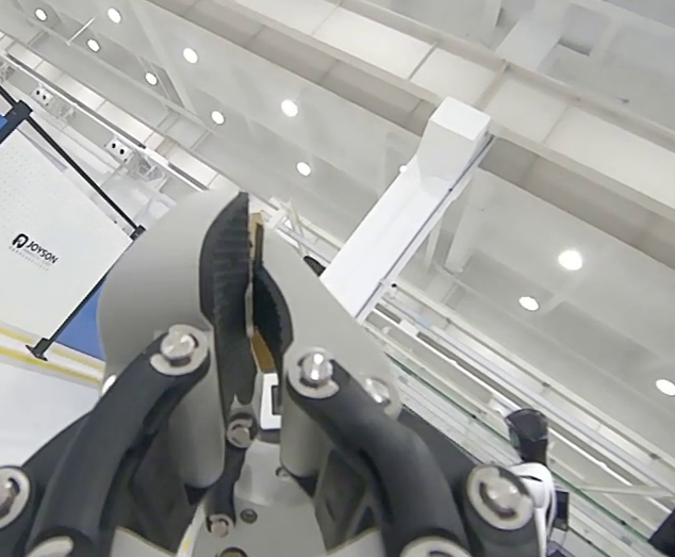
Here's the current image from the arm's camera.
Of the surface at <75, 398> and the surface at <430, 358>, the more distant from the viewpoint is the surface at <430, 358>.
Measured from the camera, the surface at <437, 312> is 9.22 m away.
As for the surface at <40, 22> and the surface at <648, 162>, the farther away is the surface at <40, 22>.
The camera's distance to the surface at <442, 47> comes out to 6.70 m.
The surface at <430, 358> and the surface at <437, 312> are 0.79 m apart.
